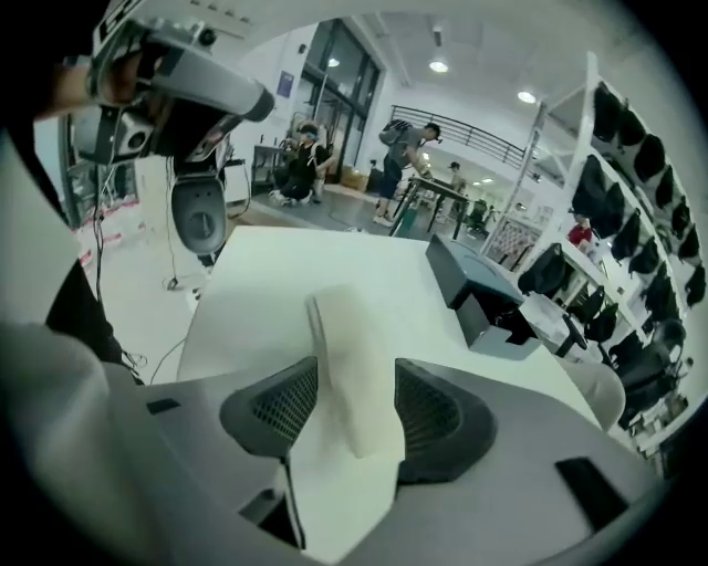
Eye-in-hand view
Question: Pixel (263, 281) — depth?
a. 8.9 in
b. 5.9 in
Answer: a

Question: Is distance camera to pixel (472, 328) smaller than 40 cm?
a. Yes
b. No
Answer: a

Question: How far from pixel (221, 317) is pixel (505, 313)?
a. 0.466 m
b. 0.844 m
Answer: a

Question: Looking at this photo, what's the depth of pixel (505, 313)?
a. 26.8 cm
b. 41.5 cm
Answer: a

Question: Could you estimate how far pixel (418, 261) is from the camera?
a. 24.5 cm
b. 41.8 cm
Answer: b

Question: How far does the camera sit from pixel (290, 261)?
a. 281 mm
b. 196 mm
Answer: a

